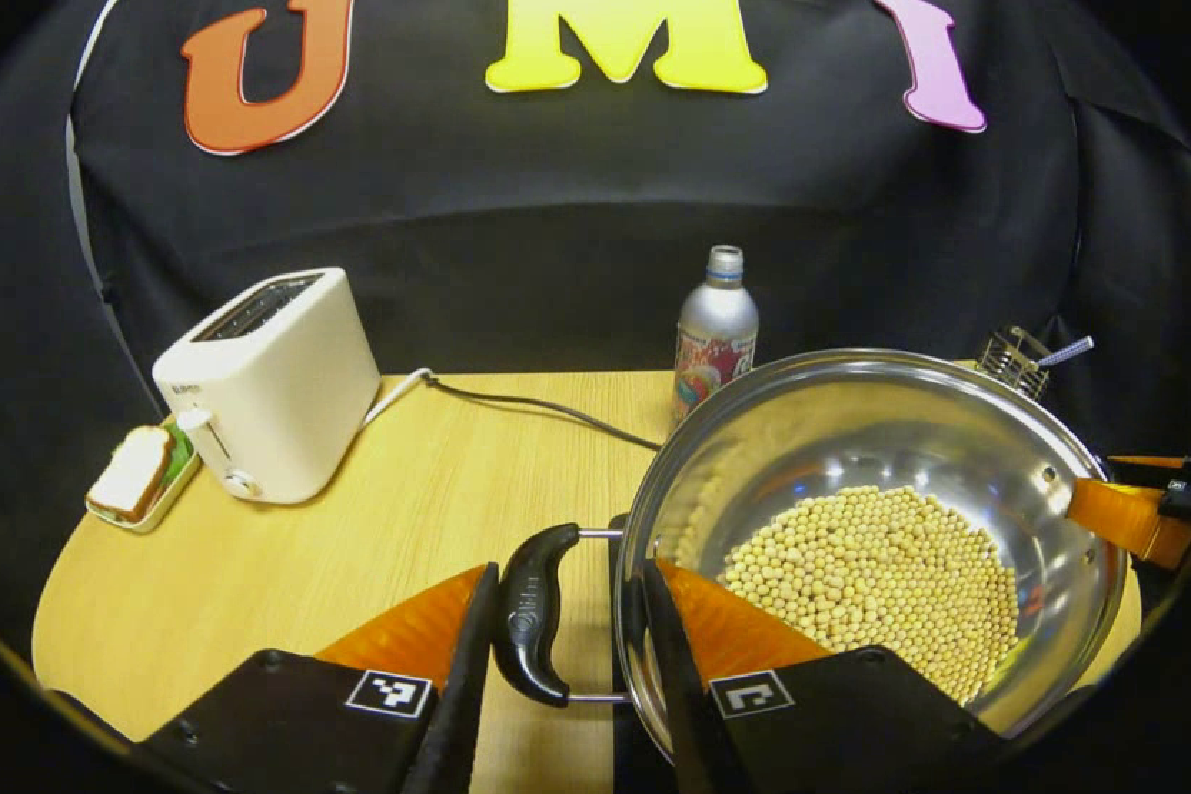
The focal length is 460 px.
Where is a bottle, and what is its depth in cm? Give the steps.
Pixel: (712, 329)
Opposite edges: (676, 331), (756, 337)
Size in the image = sqrt((756 - 676)^2 + (337 - 331)^2) = 80 px
Actual size ≈ 5.7 cm
Distance from the camera = focal length * actual size / size in the image = 460 * 5.7 / 80 = 32.8 cm
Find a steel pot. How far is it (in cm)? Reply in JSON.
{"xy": [874, 422], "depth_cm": 22.3}
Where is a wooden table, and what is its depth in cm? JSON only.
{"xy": [315, 565], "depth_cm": 26.5}
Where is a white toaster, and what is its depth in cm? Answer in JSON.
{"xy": [273, 381], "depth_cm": 27.6}
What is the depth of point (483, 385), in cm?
46.7
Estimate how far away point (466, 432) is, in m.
0.40
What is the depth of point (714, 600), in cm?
11.2
